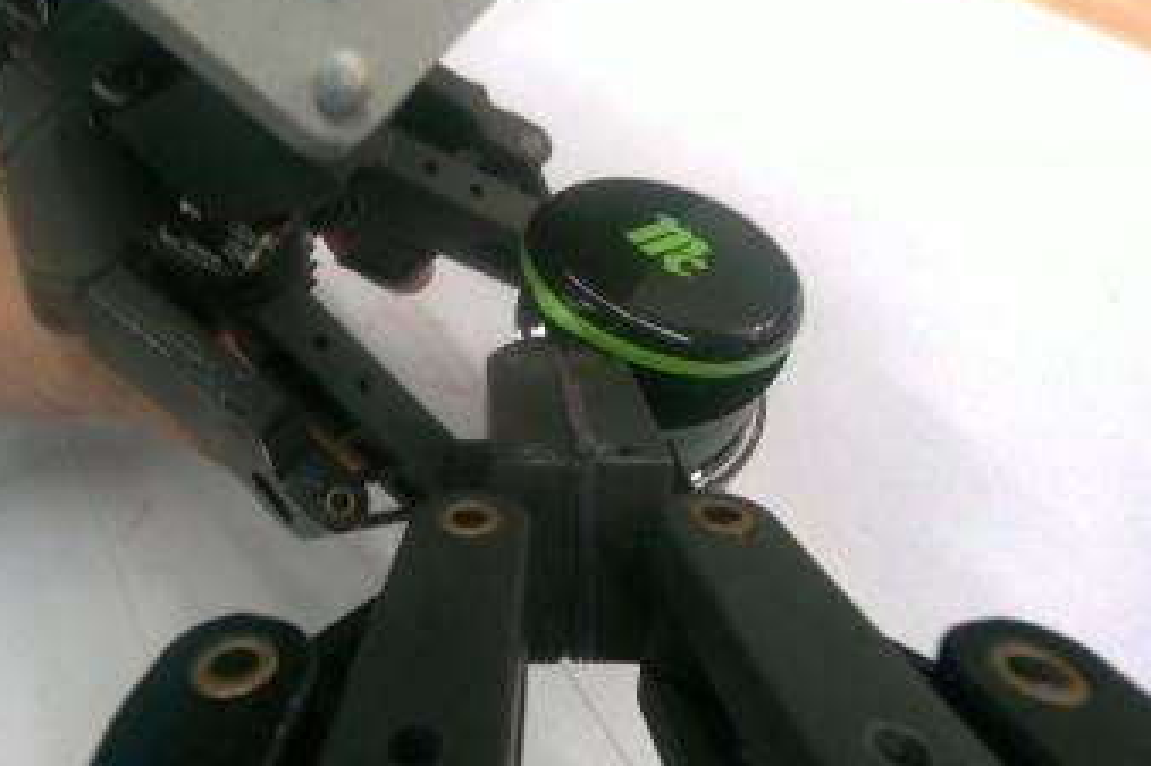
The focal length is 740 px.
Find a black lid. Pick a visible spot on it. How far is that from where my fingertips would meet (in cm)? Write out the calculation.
Where the fingertips would meet: at (541, 400), depth ≈ 11.2 cm
Black lid: at (655, 277), depth ≈ 10.6 cm
Ahead = object depth − fingertip depth = 10.6 − 11.2 = -0.6 cm
Right of the fingertips ≈ 1.6 cm
Down from the fingertips ≈ -1.8 cm
Total distance = √(ahead² + right² + down²) = √((-0.6)² + 1.6² + (-1.8)²) = 2.5 cm
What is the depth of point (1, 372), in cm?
14.7
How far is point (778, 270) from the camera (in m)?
0.11
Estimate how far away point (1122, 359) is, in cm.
20.5
